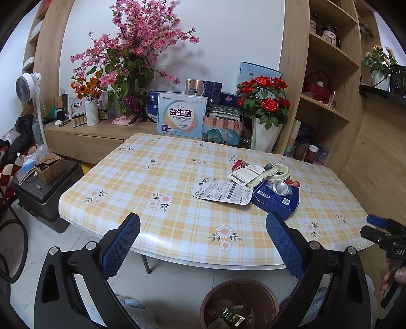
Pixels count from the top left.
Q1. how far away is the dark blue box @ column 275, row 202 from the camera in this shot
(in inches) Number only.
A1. 15.0

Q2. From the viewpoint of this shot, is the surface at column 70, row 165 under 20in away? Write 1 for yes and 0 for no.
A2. 0

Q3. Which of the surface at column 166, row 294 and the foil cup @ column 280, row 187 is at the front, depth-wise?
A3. foil cup @ column 280, row 187

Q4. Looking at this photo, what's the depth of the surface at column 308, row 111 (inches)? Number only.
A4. 35.9

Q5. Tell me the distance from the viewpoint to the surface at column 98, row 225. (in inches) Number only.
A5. 11.8

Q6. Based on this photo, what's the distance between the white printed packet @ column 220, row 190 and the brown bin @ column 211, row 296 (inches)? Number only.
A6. 13.6

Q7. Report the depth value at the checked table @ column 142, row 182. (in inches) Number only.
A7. 17.7

